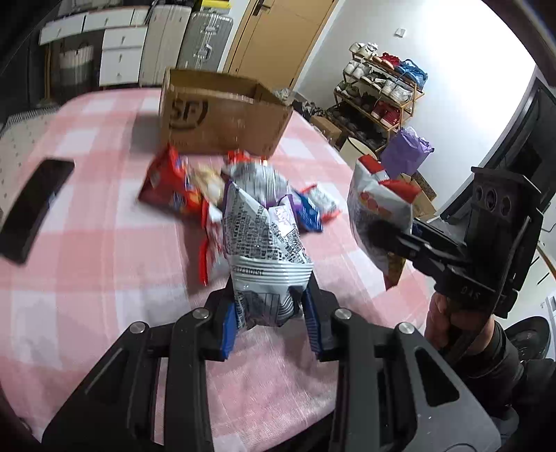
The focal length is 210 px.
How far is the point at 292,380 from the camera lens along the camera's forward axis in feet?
0.687

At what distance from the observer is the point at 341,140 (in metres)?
2.185

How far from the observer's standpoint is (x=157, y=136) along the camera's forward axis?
0.399 metres

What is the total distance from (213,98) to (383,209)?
0.301 m

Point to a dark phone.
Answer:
(37, 209)

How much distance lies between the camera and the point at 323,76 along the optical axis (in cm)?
258.5

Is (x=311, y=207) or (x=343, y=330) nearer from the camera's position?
(x=343, y=330)

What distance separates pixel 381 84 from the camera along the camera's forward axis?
165.9 centimetres

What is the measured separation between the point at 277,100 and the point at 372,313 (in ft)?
1.537

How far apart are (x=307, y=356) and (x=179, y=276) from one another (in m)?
0.192

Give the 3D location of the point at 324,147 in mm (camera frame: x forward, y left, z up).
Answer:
(657, -167, 236)

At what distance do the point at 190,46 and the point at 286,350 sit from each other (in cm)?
240.8

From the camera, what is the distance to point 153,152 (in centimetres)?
36.3

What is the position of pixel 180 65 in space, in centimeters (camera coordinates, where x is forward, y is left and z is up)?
(162.2, 94.2, 158.8)

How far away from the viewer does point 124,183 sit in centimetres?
29.3

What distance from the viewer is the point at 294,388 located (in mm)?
202

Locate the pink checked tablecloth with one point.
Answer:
(104, 271)

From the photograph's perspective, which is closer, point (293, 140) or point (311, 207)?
point (311, 207)

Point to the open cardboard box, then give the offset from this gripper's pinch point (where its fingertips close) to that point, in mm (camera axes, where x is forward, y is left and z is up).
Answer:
(222, 118), offset (214, 88, 216)

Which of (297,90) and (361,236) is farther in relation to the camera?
(297,90)
